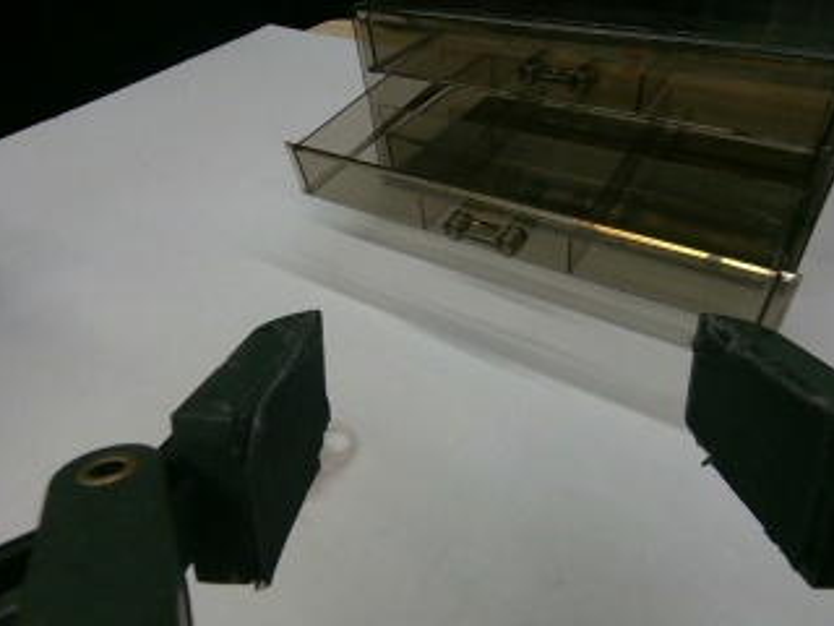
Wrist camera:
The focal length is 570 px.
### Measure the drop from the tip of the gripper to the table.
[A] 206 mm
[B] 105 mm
B

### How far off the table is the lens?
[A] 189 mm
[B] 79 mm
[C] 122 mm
A

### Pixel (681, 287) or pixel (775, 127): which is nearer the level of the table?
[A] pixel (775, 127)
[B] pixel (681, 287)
B

